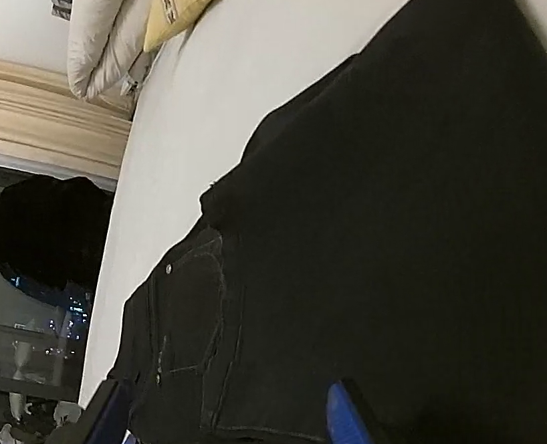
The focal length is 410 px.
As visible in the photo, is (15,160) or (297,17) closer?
(297,17)

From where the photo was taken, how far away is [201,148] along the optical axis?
57.3 cm

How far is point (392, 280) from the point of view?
16.8 centimetres

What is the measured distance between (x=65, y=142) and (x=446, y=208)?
2370mm

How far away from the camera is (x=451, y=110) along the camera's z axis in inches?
6.11

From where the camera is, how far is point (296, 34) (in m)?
0.381

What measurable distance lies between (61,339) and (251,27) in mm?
2215

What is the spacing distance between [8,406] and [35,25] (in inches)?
101.23

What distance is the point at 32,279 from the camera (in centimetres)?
177.7

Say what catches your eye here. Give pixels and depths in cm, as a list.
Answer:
- pants [426, 216]: 15.8 cm

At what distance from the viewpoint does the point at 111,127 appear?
7.539ft

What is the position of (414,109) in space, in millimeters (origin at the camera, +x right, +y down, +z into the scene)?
(63, -50, 172)

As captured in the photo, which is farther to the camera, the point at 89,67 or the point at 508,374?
the point at 89,67

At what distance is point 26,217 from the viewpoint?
1.712 m

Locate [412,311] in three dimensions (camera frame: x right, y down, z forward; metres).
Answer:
(0.055, 0.034, 0.155)

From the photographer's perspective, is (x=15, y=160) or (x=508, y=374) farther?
(x=15, y=160)

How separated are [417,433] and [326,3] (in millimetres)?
348

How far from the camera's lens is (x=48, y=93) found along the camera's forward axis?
7.177 feet
